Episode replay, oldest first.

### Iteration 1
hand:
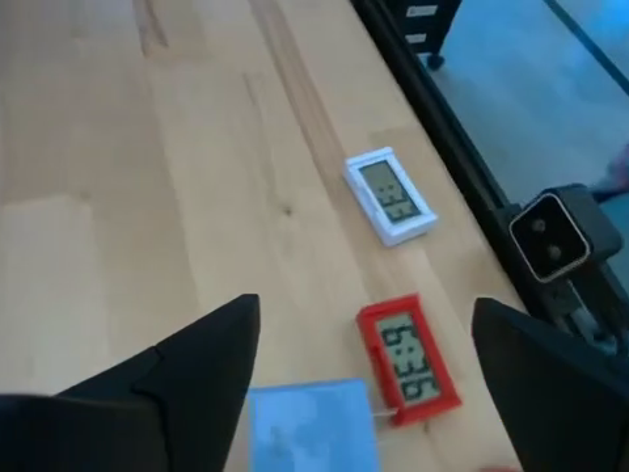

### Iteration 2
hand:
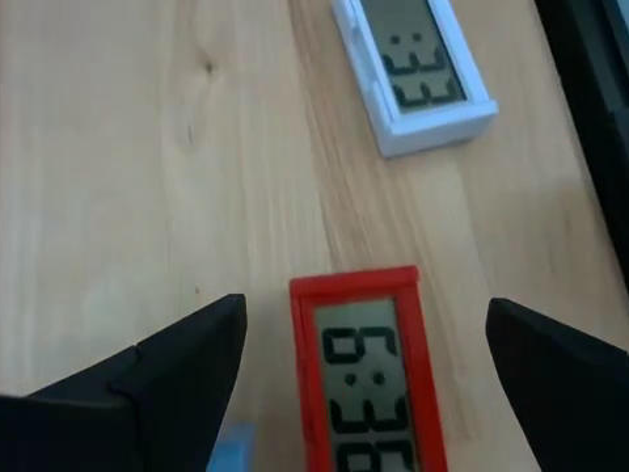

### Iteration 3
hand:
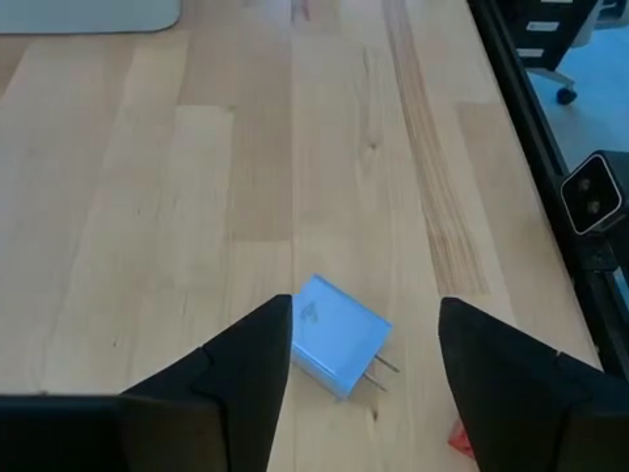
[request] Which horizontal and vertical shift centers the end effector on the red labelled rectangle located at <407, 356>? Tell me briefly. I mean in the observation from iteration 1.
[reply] The offset is 33 mm right and 79 mm down.
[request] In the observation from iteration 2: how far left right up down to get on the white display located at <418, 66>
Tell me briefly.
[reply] Slide 19 mm right and 61 mm up.
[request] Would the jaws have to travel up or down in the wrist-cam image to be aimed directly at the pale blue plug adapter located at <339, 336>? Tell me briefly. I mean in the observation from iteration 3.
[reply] Down, toward the pale blue plug adapter located at <339, 336>.
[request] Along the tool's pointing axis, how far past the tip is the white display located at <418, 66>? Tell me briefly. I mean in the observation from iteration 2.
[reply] That'd be 48 mm.
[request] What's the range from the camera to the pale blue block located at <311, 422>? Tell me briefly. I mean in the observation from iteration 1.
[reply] Depth: 188 mm.
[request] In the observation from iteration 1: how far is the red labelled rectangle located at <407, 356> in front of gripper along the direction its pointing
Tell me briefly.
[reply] Approximately 93 mm.
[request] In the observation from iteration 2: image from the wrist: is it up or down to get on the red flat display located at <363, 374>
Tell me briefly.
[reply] Go down.
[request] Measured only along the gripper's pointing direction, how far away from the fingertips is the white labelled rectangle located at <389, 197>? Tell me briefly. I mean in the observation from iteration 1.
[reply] 169 mm along the approach axis.
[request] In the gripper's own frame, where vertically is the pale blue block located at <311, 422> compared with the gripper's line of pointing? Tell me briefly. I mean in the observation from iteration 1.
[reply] It's 85 mm down.
